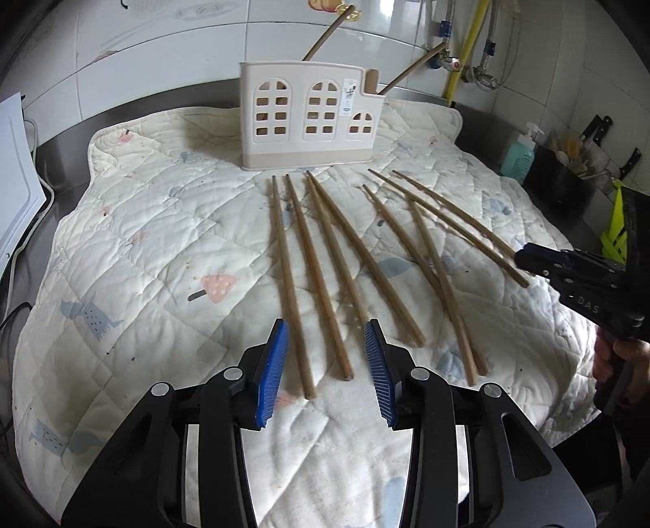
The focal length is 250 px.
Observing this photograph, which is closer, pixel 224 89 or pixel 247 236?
pixel 247 236

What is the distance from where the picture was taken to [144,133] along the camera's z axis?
289 millimetres

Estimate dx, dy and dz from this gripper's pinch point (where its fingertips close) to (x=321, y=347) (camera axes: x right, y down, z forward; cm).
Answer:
(-0.4, 1.8, 1.9)

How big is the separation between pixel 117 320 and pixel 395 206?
293 millimetres

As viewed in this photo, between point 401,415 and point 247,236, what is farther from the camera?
point 247,236

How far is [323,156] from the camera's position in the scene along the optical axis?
0.316 meters

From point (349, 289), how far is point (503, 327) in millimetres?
138

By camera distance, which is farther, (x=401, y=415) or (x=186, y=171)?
(x=186, y=171)

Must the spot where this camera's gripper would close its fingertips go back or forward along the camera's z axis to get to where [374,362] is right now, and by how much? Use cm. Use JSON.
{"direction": "back", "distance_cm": 3.2}

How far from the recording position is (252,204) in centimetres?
24.3

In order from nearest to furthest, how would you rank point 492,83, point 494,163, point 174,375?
point 174,375 → point 492,83 → point 494,163

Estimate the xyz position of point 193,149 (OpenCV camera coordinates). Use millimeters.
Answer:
(-220, -185, 337)

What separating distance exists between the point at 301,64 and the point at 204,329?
277 mm

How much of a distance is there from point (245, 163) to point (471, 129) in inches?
23.05

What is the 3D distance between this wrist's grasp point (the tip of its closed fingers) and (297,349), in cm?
3.0

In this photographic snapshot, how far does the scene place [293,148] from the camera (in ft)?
0.964

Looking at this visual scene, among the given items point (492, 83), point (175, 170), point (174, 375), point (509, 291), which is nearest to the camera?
point (174, 375)

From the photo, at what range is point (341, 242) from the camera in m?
0.217

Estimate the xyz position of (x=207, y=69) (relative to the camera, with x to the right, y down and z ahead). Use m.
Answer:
(-0.201, -0.325, 0.290)

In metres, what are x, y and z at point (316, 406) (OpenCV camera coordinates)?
(-0.006, 0.081, 0.124)

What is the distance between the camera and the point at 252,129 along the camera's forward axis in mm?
261

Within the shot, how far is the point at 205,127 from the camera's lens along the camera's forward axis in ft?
1.097

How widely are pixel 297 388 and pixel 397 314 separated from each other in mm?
86

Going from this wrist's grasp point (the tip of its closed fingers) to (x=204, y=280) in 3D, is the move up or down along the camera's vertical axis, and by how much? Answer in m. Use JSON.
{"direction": "up", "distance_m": 0.022}

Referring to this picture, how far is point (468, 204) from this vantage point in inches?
12.00

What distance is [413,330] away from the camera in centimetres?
16.0

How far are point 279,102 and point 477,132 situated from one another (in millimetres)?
577
